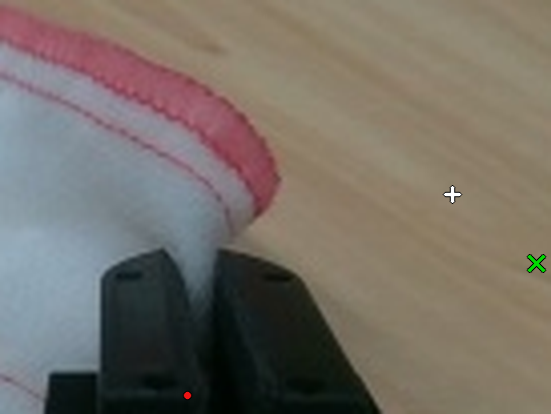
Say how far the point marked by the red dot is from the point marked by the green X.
5.1 inches
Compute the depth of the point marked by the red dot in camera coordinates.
3.0 inches
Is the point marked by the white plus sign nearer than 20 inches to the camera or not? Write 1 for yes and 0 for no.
1
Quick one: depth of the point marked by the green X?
7.5 inches
